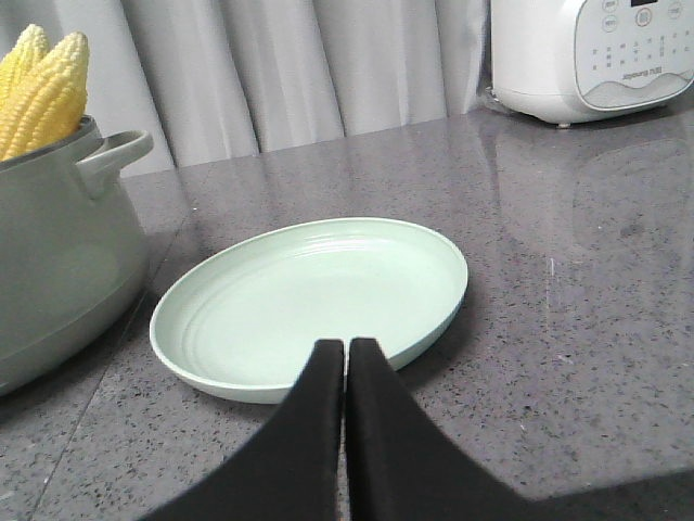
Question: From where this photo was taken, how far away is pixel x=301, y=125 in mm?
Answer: 802 mm.

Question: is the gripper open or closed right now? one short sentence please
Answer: the gripper looks closed, with its dark fingers together.

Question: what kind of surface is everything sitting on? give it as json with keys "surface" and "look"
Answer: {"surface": "countertop", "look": "speckled grey-brown stone"}

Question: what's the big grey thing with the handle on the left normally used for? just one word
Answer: cooking

